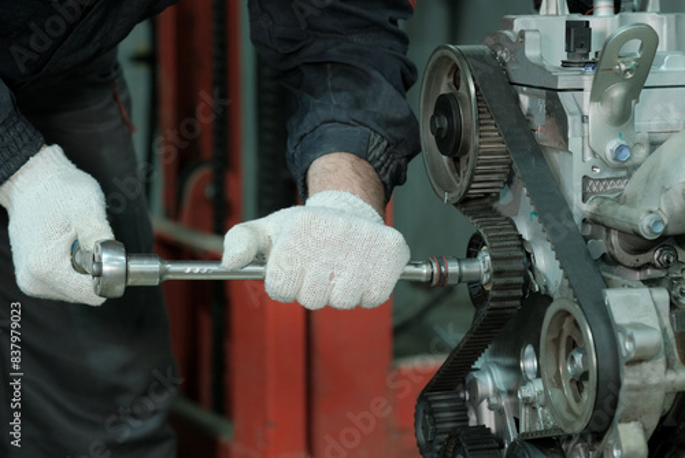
Q: How far does the metal tool at (158, 269) lie from the point of view of this shot, in millimetres?
A: 998 millimetres.
Q: The spot at (508, 103) or the spot at (378, 137), which one's closer?
A: The spot at (508, 103).
Q: I'd like to know the distance between the spot at (508, 103) and the spot at (341, 29). In millimetres, please.
A: 248 millimetres.
Q: Is the spot at (341, 29) located more distant from the camera compared to the white knit glove at (322, 252)?
A: Yes.
Q: Report the point-to-point distance between the metal tool at (158, 269) and the white knit glove at (322, 252). In millimetres, please.
A: 125 millimetres.
Q: Please report the distance between the lens and the timing belt at (552, 224). In millimetres, please.
A: 981 millimetres.
Q: Could you estimate how far the spot at (380, 252) is from the camera, in millimetres?
A: 1075 millimetres.
